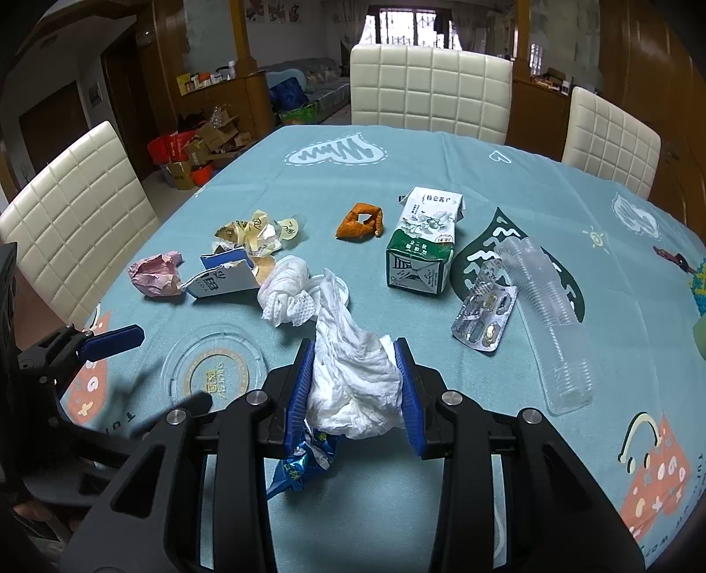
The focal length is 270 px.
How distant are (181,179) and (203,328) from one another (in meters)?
2.520

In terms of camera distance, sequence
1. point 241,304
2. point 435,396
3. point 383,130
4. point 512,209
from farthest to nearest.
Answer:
point 383,130, point 512,209, point 241,304, point 435,396

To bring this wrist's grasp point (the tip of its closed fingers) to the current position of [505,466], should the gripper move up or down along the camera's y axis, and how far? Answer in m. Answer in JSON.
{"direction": "down", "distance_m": 0.019}

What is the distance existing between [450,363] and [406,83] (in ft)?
2.069

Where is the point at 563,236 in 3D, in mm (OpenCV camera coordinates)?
(263, -58, 260)

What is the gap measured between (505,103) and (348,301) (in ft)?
2.019

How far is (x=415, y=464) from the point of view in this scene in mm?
133

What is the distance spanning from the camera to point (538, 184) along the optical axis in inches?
13.46

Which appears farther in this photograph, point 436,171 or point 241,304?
point 436,171

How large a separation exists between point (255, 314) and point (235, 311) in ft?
0.065

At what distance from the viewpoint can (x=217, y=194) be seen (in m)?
0.360

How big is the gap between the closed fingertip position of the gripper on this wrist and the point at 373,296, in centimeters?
9.5

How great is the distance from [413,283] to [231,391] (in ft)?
0.525

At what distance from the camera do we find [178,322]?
209 mm

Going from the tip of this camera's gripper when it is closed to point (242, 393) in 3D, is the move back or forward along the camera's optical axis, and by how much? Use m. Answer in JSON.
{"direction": "forward", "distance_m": 0.039}

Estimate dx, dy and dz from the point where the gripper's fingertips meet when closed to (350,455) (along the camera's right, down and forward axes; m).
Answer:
(-0.002, 0.067, 0.011)

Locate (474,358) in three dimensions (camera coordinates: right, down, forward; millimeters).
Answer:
(88, 54, 177)

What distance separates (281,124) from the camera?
2.239 metres

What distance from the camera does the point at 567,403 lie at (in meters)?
0.135

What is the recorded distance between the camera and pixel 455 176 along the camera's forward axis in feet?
1.142

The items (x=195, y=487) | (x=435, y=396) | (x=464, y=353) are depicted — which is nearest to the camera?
(x=195, y=487)

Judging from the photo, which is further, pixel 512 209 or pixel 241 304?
pixel 512 209

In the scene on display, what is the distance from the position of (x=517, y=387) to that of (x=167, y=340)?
0.285m

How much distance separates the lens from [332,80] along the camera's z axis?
3723 mm

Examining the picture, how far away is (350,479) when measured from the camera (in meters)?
0.130

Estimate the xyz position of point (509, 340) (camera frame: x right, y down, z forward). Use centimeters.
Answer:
(12.2, 4.4, 18.3)

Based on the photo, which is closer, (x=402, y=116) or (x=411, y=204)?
(x=411, y=204)
